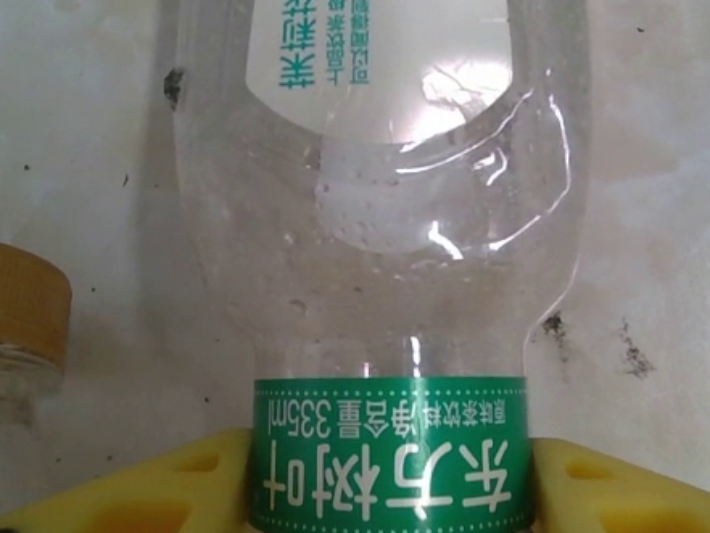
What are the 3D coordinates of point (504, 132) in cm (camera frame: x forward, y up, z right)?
(8.0, 1.7, 1.9)

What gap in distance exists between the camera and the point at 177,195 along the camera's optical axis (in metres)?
0.14

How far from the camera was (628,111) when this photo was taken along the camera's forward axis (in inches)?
4.97

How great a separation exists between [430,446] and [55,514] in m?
0.04

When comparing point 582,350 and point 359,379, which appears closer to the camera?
point 359,379

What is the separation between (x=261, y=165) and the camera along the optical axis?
8.2 cm

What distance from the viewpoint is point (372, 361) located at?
7.8cm

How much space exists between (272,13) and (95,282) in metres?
0.08

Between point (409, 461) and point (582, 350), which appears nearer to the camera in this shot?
point (409, 461)

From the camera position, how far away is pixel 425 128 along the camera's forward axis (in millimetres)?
79

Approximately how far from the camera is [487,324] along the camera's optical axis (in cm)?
8.1

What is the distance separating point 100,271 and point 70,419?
0.098 ft

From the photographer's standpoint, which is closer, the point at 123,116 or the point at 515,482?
the point at 515,482

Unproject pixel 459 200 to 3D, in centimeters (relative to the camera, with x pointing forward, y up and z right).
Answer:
(7.9, 0.8, 1.3)

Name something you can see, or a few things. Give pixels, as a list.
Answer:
- clear plastic bottle (385, 218)

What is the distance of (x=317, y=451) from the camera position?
0.08m

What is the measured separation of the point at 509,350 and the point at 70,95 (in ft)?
0.39

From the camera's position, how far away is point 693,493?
0.236ft
